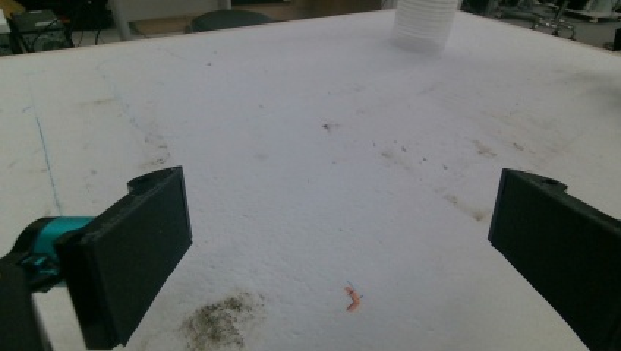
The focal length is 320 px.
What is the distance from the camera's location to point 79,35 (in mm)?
2096

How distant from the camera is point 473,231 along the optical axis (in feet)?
0.555

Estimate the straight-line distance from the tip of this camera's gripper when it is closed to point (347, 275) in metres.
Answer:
0.048

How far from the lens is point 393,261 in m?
0.151

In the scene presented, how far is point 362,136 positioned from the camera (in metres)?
0.233

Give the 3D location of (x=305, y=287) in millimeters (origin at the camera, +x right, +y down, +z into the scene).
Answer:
(-2, 48, 136)

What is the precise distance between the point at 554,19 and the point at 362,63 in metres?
4.161

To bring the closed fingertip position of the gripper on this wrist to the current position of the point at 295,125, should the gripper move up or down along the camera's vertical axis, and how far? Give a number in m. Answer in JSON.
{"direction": "up", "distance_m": 0.045}

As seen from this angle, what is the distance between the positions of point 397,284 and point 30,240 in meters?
0.128

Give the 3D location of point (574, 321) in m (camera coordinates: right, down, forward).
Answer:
(0.058, 0.032, 0.069)

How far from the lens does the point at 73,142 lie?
201 millimetres

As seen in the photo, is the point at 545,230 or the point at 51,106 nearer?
the point at 545,230

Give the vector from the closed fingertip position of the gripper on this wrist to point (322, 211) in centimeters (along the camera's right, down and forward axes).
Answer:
(-0.3, 1.2, 5.9)

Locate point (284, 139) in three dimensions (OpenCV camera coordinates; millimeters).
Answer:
(-18, -25, 223)

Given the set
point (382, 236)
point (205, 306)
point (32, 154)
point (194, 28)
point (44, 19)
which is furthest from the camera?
point (44, 19)

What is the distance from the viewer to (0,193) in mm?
163

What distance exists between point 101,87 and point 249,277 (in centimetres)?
22.6

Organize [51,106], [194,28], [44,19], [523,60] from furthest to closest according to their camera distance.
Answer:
[44,19]
[194,28]
[523,60]
[51,106]

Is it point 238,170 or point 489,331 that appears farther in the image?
point 238,170

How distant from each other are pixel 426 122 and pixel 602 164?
127mm

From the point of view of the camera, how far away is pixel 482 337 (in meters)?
0.126

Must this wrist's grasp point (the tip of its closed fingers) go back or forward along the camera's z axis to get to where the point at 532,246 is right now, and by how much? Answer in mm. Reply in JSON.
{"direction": "back", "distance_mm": 32}

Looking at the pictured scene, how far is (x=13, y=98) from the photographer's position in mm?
236

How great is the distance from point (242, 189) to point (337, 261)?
0.068 meters

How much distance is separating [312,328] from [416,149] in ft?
0.490

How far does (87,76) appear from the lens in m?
0.275
